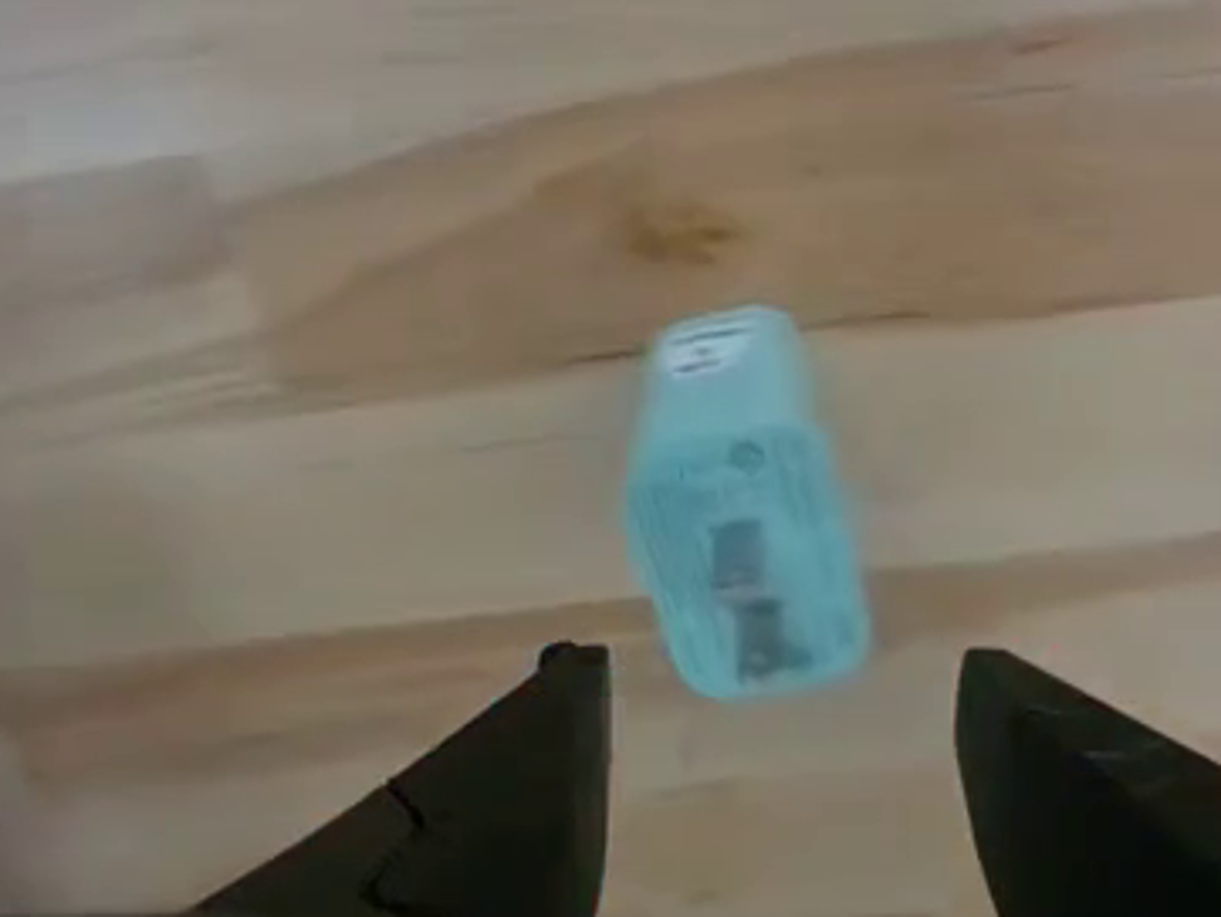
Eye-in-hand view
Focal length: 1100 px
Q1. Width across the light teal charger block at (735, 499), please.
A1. 2.9 cm.

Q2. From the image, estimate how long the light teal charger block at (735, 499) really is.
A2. 5.9 cm.

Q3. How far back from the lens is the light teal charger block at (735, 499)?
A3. 14.7 cm.

